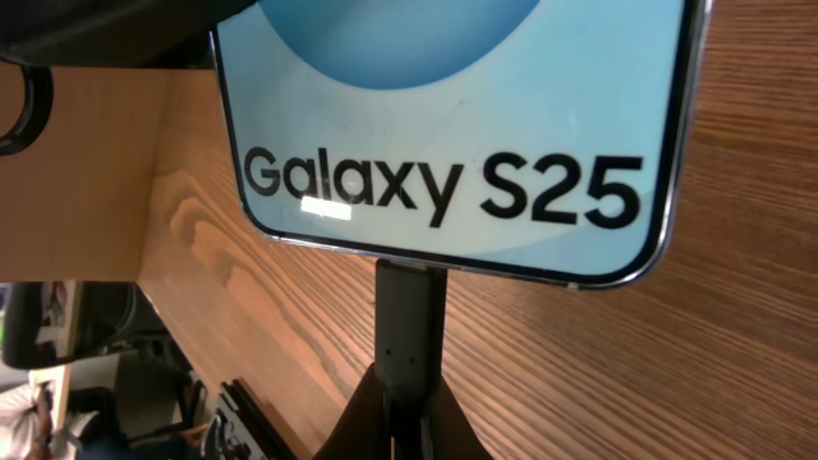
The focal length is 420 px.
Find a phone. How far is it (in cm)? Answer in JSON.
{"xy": [447, 129], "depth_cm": 5.6}
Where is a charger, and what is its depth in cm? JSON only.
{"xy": [409, 314], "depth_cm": 7.4}
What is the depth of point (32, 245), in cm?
61.6
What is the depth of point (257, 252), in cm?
45.1
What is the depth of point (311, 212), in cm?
7.2
